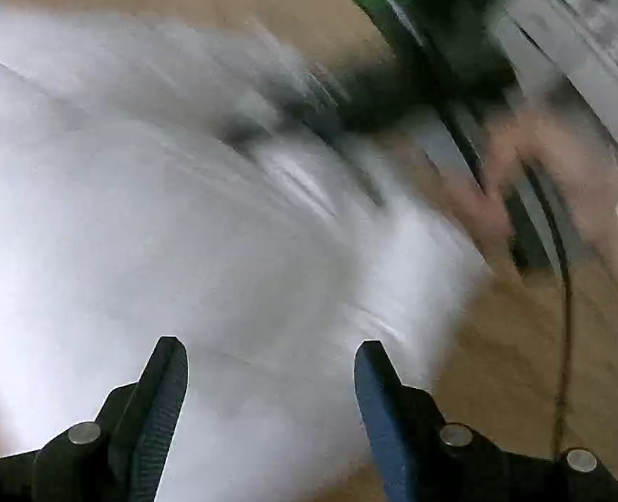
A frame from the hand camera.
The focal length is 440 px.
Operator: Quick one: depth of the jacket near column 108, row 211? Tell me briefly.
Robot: About 23.4 cm.
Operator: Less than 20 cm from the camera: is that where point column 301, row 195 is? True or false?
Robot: False
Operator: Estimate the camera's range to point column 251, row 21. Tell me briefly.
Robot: Around 42.5 cm.
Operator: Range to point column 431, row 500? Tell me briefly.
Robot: Roughly 6.7 cm from the viewpoint.
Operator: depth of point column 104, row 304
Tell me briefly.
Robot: The camera is 21.2 cm from point column 104, row 304.
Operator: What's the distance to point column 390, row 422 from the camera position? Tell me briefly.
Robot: Depth: 8.7 cm.
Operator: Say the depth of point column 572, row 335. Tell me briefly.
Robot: Point column 572, row 335 sits about 43.4 cm away.
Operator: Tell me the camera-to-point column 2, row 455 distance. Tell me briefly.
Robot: I'd say 15.7 cm.
